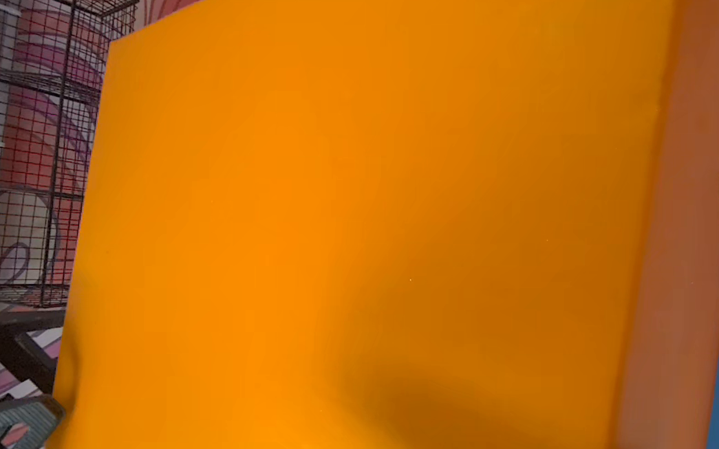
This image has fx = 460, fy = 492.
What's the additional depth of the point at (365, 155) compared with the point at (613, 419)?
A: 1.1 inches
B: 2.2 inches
B: 2.2 inches

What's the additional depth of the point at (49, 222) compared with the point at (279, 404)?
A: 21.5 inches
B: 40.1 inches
A: 21.5 inches

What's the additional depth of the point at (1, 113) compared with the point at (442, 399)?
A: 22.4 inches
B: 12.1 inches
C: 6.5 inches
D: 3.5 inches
A: 22.4 inches

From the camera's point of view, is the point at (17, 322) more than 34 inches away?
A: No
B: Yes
A: No

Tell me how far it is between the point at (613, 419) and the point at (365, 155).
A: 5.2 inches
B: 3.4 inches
B: 3.4 inches

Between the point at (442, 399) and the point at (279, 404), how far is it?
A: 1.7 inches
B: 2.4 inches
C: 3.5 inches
B: 2.4 inches

